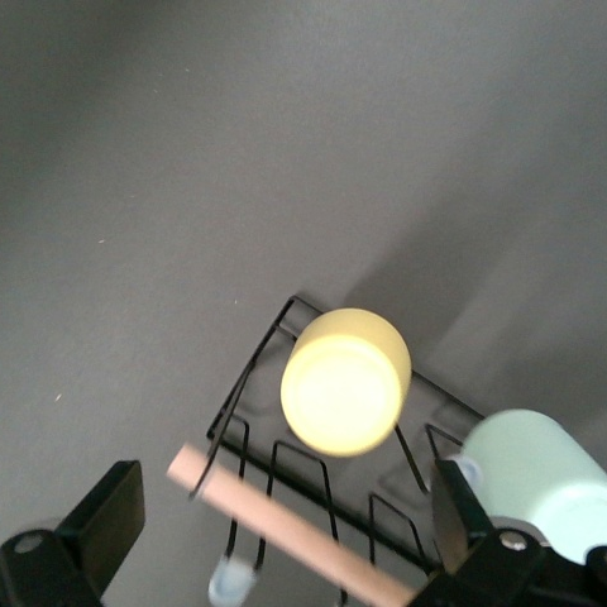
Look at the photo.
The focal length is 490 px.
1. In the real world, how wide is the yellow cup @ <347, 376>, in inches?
roughly 2.2in
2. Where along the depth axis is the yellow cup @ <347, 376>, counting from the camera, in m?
roughly 0.222m
